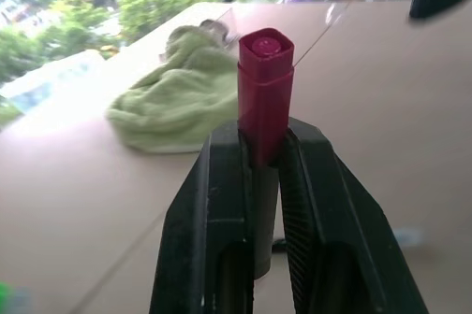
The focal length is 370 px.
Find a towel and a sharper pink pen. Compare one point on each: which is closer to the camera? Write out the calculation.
Towel: pixel (180, 92), depth ~ 41.7 cm
Sharper pink pen: pixel (265, 82), depth ~ 7.7 cm
Depths: 7.7 < 41.7
Answer: sharper pink pen
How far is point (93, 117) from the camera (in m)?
0.528
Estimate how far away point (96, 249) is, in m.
0.313
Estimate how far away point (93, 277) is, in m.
0.290
